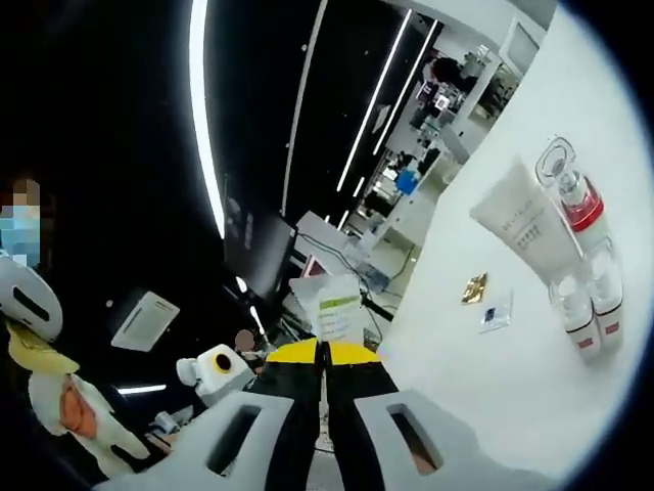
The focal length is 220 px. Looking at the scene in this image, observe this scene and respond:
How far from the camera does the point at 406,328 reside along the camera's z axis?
0.545m

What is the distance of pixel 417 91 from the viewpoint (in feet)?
12.350

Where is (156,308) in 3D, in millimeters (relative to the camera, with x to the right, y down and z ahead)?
(-2066, 764, 2011)

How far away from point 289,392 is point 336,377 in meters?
0.020

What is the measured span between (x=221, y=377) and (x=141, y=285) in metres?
2.770

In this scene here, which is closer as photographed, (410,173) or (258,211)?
(258,211)

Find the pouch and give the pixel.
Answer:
(337, 307)

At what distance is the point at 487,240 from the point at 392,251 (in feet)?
11.472

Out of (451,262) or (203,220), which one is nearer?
(451,262)

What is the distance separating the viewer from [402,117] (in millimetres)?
4456

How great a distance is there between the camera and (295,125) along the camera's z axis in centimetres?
265.1

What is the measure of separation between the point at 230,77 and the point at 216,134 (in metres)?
0.649

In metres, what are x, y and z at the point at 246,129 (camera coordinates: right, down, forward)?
(-0.912, -1.382, 2.176)

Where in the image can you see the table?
(511,378)

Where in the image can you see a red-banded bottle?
[575,194]

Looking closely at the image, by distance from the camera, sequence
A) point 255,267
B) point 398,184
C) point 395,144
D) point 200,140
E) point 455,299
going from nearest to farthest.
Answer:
point 455,299, point 255,267, point 200,140, point 398,184, point 395,144

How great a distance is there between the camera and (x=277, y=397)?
2.30 inches

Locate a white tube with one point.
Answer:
(526, 220)

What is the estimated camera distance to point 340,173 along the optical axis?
203.62 inches

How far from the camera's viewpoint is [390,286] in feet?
12.054

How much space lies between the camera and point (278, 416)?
4.9 cm
